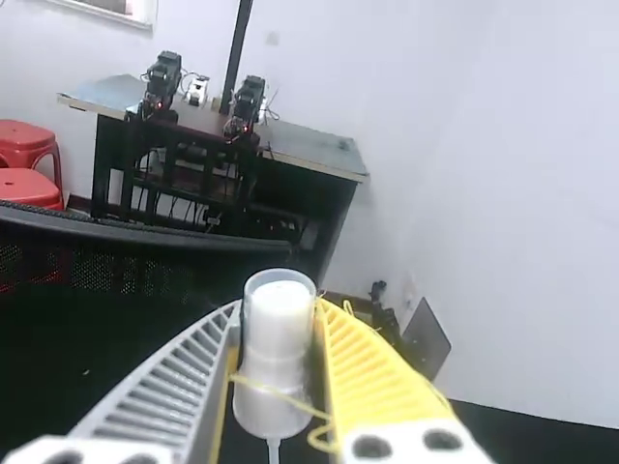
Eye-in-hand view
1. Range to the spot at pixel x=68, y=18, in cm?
189.8cm
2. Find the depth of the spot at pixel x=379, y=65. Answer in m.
1.859m
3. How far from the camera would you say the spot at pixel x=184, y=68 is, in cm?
197.3cm
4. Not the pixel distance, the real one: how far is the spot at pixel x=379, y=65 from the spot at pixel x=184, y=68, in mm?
861mm
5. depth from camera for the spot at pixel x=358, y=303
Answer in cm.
209.7cm
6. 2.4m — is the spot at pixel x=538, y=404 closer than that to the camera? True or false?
true
